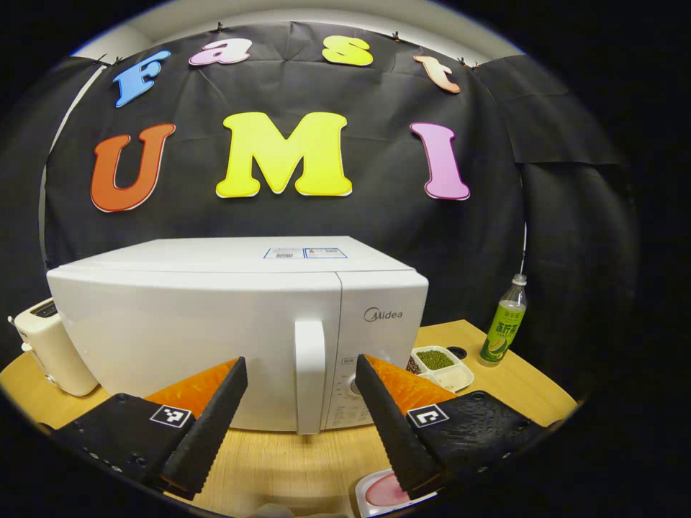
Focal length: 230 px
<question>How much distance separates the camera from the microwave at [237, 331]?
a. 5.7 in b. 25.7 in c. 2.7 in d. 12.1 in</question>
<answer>a</answer>
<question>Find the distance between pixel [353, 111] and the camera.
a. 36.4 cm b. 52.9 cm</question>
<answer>b</answer>
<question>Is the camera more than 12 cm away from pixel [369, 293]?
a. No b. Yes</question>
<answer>b</answer>
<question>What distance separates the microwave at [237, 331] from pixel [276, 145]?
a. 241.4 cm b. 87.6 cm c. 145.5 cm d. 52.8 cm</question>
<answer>d</answer>
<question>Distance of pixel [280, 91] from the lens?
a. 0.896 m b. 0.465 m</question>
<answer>b</answer>
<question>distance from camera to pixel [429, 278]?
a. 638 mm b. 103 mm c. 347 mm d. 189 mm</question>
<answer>a</answer>
